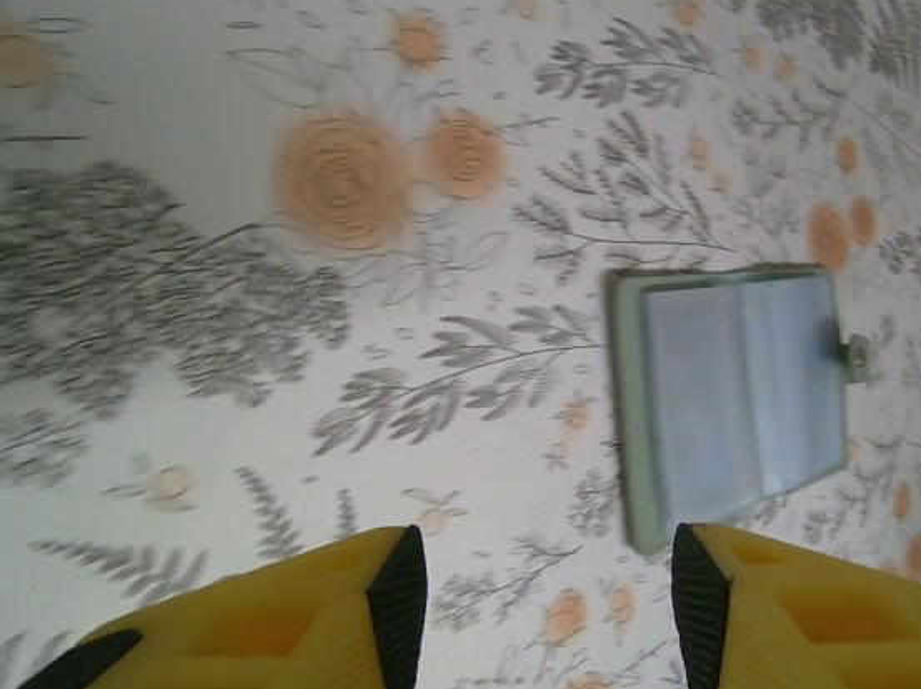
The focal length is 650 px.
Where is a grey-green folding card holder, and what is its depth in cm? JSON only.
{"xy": [735, 368], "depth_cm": 27.6}
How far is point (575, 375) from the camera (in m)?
0.235
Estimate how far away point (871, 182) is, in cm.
37.5
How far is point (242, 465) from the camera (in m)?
0.167
